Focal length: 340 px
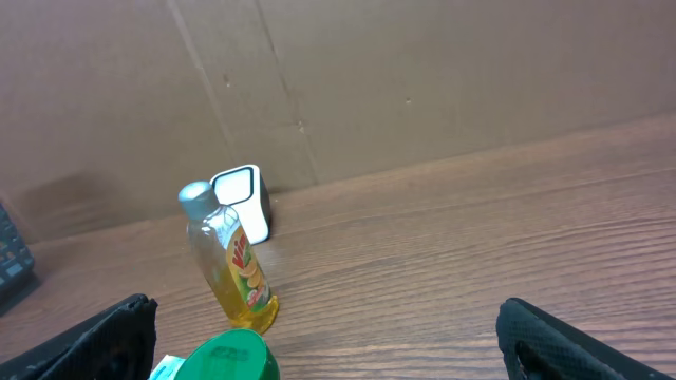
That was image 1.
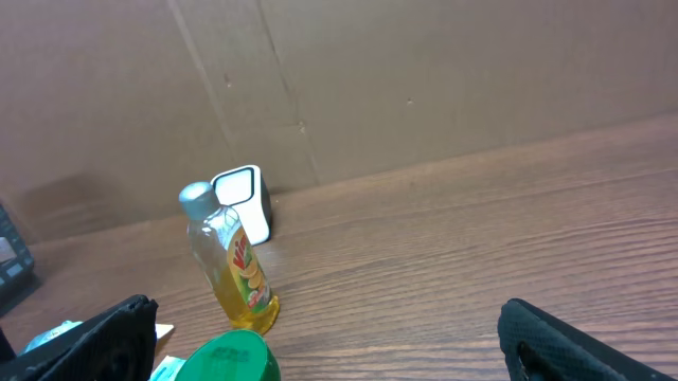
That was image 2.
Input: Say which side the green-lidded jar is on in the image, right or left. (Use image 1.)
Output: left
